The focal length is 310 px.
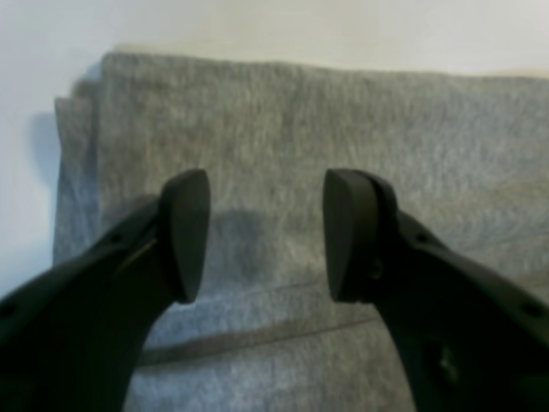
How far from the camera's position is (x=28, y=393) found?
0.045 meters

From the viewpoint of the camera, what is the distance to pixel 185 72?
0.413 feet

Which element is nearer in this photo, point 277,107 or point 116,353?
point 116,353

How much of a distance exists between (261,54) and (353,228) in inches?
3.97

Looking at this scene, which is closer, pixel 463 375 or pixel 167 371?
pixel 463 375

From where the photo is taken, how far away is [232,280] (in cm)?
12.3

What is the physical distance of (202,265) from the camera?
4.02 inches

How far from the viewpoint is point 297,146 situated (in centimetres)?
13.4

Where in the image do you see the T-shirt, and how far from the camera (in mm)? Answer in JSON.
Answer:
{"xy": [332, 131], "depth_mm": 138}

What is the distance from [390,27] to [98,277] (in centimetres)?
17.2

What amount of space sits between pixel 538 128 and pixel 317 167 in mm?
127

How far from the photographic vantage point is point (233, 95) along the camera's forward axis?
0.426 ft

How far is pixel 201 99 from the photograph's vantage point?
0.412 feet

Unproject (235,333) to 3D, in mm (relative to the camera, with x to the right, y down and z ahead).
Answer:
(-16, 52, 124)

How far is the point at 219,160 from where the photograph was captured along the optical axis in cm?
12.5

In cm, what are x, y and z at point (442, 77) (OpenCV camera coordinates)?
(8.5, -6.5, 15.7)

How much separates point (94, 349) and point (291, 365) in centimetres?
8.3

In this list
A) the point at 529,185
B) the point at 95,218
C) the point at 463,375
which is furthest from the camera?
the point at 529,185
